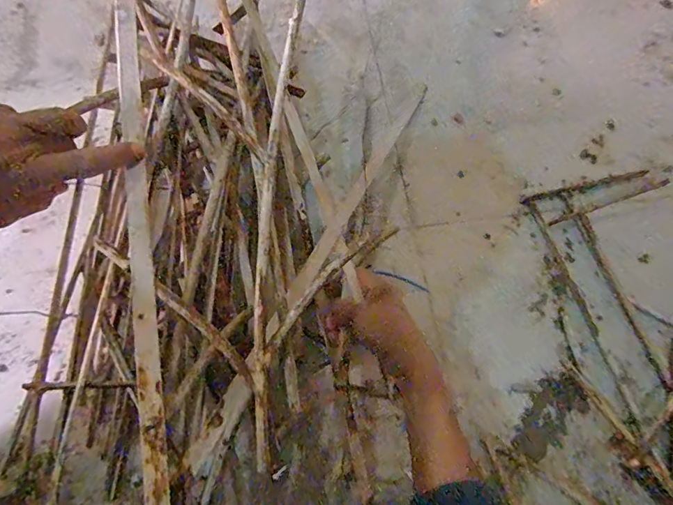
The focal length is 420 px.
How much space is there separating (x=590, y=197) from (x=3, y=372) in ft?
2.656

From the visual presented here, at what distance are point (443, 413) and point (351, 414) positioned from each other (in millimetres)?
109

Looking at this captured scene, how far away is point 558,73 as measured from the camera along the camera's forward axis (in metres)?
0.704

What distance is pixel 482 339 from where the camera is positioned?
1.755 ft

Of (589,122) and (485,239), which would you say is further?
(589,122)

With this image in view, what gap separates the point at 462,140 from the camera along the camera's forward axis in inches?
25.66

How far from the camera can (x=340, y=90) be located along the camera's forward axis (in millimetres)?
662

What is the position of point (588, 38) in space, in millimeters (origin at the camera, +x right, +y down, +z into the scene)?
(440, -372, 739)

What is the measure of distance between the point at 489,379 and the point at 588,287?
0.193 meters

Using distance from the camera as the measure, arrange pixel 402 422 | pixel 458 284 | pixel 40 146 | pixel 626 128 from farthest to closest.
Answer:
pixel 626 128
pixel 458 284
pixel 402 422
pixel 40 146

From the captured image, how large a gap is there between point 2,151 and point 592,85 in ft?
2.608

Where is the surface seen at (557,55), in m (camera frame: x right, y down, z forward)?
(0.376, -0.335, 0.722)

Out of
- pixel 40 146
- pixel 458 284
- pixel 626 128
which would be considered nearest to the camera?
pixel 40 146

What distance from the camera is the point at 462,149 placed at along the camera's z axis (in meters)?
0.647

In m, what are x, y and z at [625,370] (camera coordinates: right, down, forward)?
(0.355, 0.144, 0.521)

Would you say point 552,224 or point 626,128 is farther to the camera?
point 626,128

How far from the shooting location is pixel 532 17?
0.754 m

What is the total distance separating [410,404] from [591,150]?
475mm

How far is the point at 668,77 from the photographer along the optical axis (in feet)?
2.333

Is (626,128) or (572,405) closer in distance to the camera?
(572,405)

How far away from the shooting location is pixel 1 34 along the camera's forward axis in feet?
2.302

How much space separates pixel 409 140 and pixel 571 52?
34.5cm

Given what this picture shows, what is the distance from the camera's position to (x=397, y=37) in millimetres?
720
